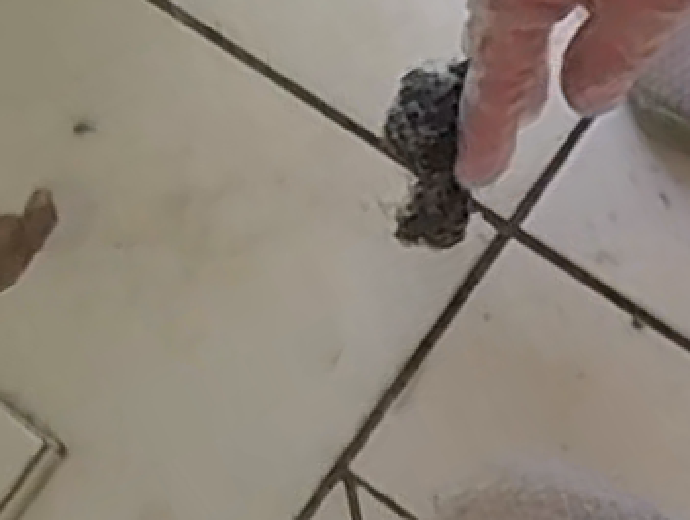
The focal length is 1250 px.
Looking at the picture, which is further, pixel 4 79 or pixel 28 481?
pixel 4 79

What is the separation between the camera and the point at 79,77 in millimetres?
586

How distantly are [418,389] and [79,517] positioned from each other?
15.9cm

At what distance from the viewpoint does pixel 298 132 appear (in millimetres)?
590

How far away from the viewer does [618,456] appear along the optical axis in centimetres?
55.1

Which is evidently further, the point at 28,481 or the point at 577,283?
the point at 577,283

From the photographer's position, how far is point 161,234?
0.57 metres

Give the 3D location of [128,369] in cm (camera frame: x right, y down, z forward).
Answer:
(-9.7, 4.9, 55.4)

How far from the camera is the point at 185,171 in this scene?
57.8cm

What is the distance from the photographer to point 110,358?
1.821ft

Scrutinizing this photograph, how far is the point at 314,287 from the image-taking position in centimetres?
56.4

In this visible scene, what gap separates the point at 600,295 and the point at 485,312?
5.3 centimetres

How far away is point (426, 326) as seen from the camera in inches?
21.95

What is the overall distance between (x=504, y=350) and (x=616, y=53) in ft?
0.57

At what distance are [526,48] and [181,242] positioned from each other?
0.680ft

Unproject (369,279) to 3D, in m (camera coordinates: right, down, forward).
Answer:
(0.011, 0.009, 0.565)

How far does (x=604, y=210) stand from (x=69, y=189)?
0.24 meters

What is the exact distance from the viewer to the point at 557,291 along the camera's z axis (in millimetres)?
566

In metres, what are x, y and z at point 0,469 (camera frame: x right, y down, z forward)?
(-0.147, 0.089, 0.522)

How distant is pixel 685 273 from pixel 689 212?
1.08 inches
